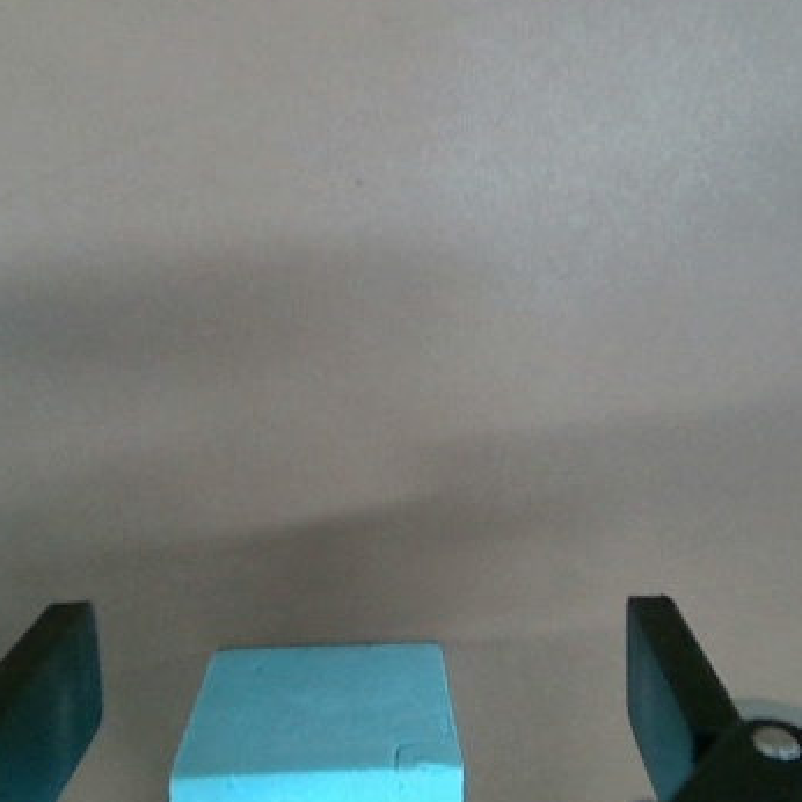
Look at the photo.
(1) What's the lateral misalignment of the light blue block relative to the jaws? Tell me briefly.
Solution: Should be 1.3 centimeters left.
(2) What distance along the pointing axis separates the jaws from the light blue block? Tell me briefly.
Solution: 3.0 centimeters in the pointing direction.
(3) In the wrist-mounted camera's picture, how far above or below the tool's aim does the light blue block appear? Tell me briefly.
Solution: 4.7 centimeters down in the wrist view.
